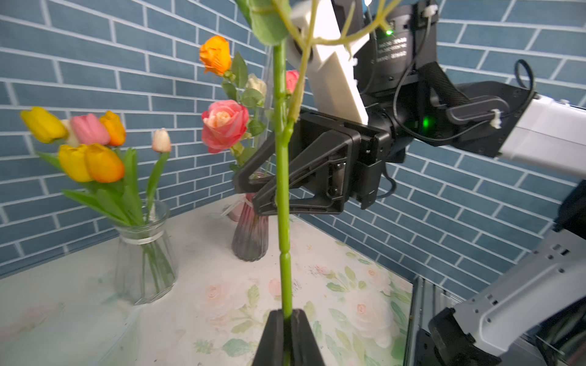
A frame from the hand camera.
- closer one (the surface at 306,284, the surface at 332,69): the surface at 332,69
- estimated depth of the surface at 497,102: 18.6 cm
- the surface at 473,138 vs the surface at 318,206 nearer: the surface at 318,206
